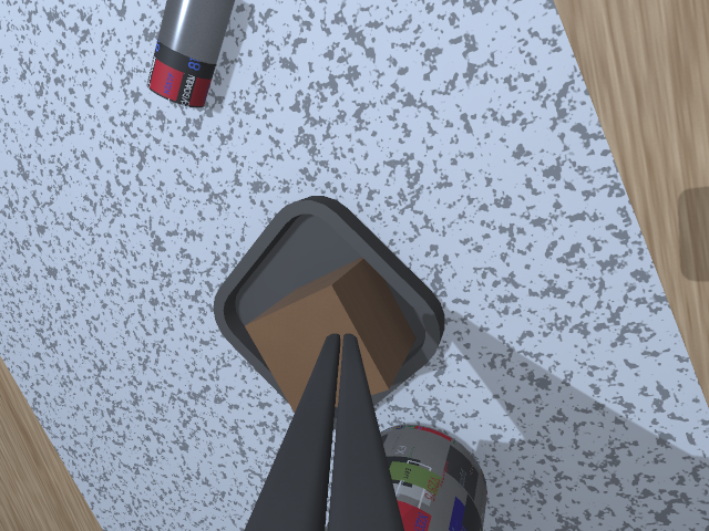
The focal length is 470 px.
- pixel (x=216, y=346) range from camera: 0.274 m
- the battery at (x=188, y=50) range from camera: 0.200 m
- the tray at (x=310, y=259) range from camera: 0.232 m
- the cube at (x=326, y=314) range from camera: 0.182 m
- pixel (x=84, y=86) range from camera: 0.253 m
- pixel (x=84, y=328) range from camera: 0.310 m
